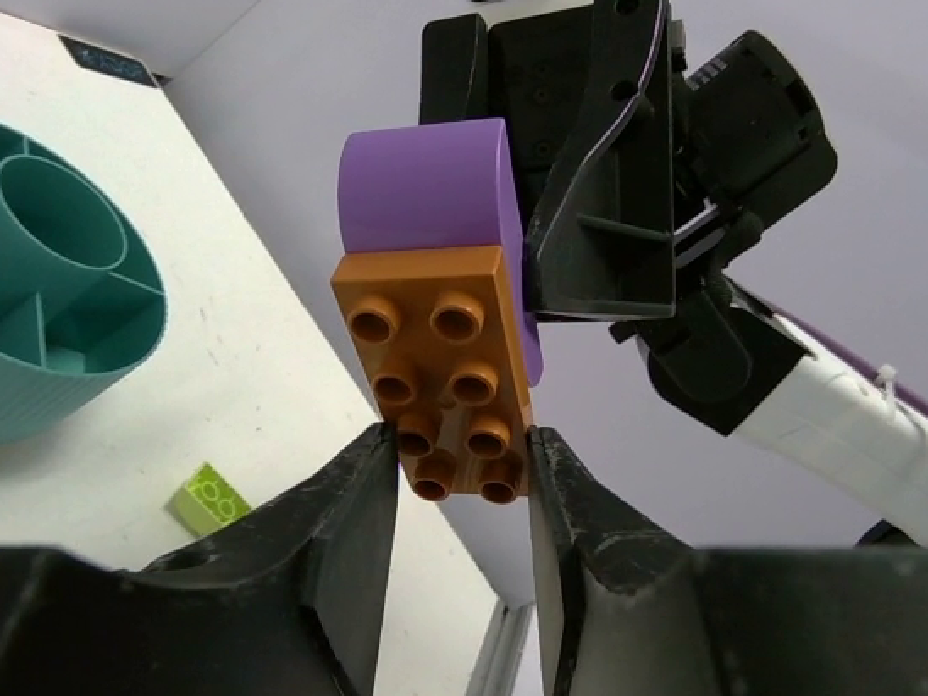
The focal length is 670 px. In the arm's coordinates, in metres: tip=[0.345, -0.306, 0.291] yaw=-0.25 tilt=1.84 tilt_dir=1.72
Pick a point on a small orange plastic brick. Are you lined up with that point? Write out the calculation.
Small orange plastic brick: at (441, 348)
Going straight down, the gripper lands at: (455, 444)
Offset right in the picture: about -0.024 m
Offset up in the picture: about -0.012 m (measured parallel to the ground, though from here the point appears above the landing spot)
Picture right, in the arm's axes = (cos(yaw), sin(yaw)) = (cos(-0.25), sin(-0.25)) = (0.969, -0.247)
Picture up, in the arm's axes = (-sin(yaw), cos(yaw)) = (0.247, 0.969)
Move = offset right * picture right + offset up * picture up = -0.024 * (0.969, -0.247) + (-0.012) * (0.247, 0.969) = (-0.026, -0.006) m
New position = tip + move = (0.345, -0.306) + (-0.026, -0.006) = (0.319, -0.312) m
Distance to move = sqrt((-0.026)^2 + (-0.006)^2) = 0.027 m
Lined up (within 0.02 m)? 0.027 >= 0.02, so no
